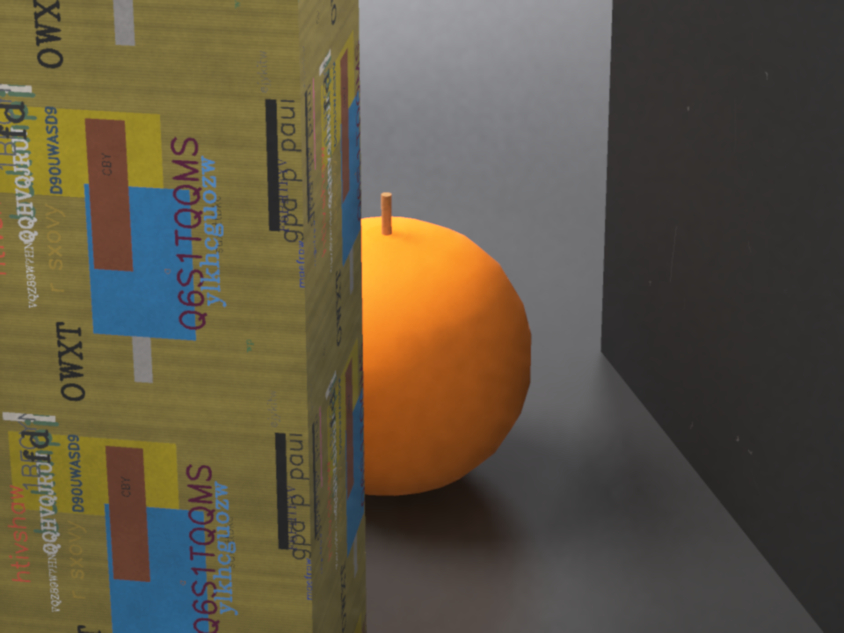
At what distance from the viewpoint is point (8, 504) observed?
48.9 cm

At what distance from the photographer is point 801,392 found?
0.557 m

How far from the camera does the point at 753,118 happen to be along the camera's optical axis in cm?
56.4

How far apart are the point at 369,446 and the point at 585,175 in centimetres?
24.2

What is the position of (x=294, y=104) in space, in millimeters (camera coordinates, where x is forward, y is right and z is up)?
(444, -23, 38)

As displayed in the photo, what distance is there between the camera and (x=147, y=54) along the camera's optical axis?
1.457 ft

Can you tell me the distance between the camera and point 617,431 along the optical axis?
64.8cm

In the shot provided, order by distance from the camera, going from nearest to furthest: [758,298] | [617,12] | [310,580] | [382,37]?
[310,580], [758,298], [617,12], [382,37]

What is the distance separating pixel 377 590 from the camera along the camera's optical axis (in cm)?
57.7

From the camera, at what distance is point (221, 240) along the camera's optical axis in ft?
1.501

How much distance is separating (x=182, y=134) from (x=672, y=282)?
20.9 cm

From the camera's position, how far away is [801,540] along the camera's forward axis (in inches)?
22.32

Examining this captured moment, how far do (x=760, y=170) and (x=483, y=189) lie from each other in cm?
23.8

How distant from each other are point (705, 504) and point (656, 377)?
4.7 cm

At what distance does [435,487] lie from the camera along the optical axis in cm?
60.6

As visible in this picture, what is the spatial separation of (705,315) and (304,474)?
164mm

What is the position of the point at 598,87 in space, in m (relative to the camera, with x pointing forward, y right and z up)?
(0.880, 0.062, 0.081)

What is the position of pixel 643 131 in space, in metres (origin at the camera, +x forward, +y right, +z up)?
(0.635, 0.057, 0.047)

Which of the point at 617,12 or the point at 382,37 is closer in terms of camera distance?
the point at 617,12

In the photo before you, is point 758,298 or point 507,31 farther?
point 507,31

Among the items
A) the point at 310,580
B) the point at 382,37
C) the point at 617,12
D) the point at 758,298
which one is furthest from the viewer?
the point at 382,37

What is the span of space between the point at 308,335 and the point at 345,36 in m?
0.061
